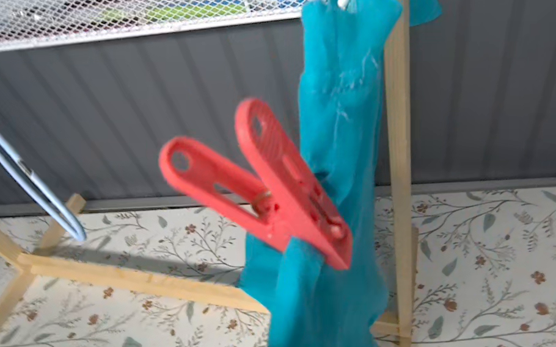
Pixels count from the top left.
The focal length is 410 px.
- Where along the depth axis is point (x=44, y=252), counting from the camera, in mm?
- Close to 712 millimeters.
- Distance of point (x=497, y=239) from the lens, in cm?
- Somewhere near 53.2 centimeters.
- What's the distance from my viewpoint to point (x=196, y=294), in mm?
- Around 577 millimeters.
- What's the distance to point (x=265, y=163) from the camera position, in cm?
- Depth: 9.2 centimeters.
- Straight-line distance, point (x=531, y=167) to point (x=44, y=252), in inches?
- That's roughly 30.8 inches.
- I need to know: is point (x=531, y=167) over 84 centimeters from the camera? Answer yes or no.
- No.
